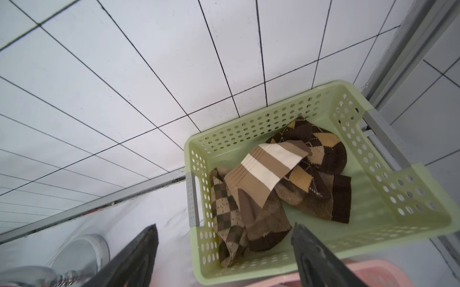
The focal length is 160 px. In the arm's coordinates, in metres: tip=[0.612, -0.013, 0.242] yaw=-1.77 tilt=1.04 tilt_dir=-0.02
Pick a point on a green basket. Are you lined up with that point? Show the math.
Green basket: at (403, 208)
Spot straight below the gripper: (258, 244)
Gap right in the image: about 0.194 m
Gap up in the image: about 0.038 m
Image right, in the arm's axes = (cos(yaw), sin(yaw)) = (cos(-1.77), sin(-1.77)) = (-0.198, -0.980)
Image up, in the arm's axes = (-sin(yaw), cos(yaw)) = (0.980, -0.198)
Move = gap right * image right + gap up * image up = 0.194 * (-0.198, -0.980) + 0.038 * (0.980, -0.198) = (-0.001, -0.198) m
Target = tip + move = (0.612, -0.013) + (-0.001, -0.198) = (0.611, -0.211) m
Length of the move = sqrt((-0.001)^2 + (-0.198)^2) = 0.198 m
Lined up (within 0.02 m)? 0.198 >= 0.02, so no
